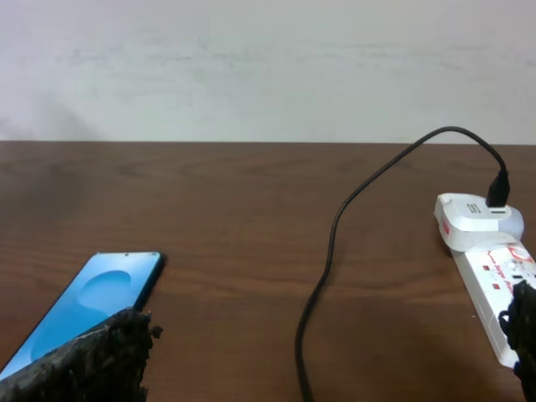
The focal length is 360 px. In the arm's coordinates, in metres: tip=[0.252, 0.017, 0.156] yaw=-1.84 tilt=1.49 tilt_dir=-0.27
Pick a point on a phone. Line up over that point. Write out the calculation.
Phone: at (109, 286)
Spot straight below the gripper: below the image
Offset right in the image: about -0.185 m
Offset up in the image: about 0.177 m
Image right, in the arm's axes = (cos(yaw), sin(yaw)) = (cos(-1.84), sin(-1.84)) = (-0.266, -0.964)
Image up, in the arm's axes = (-sin(yaw), cos(yaw)) = (0.964, -0.266)
Move = offset right * image right + offset up * image up = -0.185 * (-0.266, -0.964) + 0.177 * (0.964, -0.266) = (0.220, 0.131) m
New position = tip + move = (0.252, 0.017) + (0.220, 0.131) = (0.472, 0.148) m
Distance to move = sqrt(0.220^2 + 0.131^2) = 0.256 m
Lined up before the move (within 0.02 m)? 0.256 >= 0.02, so no
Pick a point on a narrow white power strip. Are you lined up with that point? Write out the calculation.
Narrow white power strip: at (479, 229)
Spot straight below the gripper: below the image
Offset right in the image: about 0.145 m
Offset up in the image: about 0.202 m
Image right, in the arm's axes = (cos(yaw), sin(yaw)) = (cos(-1.84), sin(-1.84)) = (-0.266, -0.964)
Image up, in the arm's axes = (-sin(yaw), cos(yaw)) = (0.964, -0.266)
Move = offset right * image right + offset up * image up = 0.145 * (-0.266, -0.964) + 0.202 * (0.964, -0.266) = (0.156, -0.194) m
New position = tip + move = (0.252, 0.017) + (0.156, -0.194) = (0.408, -0.177) m
Distance to move = sqrt(0.156^2 + (-0.194)^2) = 0.249 m
Lined up (within 0.02 m)? 0.249 >= 0.02, so no
